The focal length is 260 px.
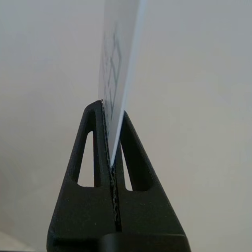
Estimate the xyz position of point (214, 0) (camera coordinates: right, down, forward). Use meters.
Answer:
(0.087, -0.125, 0.273)

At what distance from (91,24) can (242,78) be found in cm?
19.0

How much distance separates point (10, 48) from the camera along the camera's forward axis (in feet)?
1.347

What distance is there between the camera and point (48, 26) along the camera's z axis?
0.357m

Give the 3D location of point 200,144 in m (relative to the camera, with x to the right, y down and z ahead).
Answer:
(0.099, 0.025, 0.373)

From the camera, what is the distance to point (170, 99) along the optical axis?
352 mm

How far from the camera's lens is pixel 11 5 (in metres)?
0.361

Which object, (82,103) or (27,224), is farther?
(27,224)

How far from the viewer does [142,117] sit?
385 millimetres

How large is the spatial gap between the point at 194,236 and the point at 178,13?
0.380 m

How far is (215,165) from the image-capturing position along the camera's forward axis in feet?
1.256

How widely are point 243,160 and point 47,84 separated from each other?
1.022ft

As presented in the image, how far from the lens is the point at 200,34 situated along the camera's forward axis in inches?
11.62

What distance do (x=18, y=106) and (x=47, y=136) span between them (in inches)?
3.34

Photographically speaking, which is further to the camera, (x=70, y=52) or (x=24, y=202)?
(x=24, y=202)

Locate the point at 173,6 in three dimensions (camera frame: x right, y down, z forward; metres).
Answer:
(0.050, -0.129, 0.288)

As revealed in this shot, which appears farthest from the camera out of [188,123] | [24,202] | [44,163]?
[24,202]

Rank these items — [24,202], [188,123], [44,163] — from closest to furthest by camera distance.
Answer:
[188,123], [44,163], [24,202]

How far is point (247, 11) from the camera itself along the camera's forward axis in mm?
269

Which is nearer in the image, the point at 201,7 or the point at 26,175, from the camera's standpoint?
the point at 201,7

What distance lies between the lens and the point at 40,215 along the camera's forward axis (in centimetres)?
71.0

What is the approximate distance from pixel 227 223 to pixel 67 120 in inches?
12.13

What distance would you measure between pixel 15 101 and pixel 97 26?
0.815ft
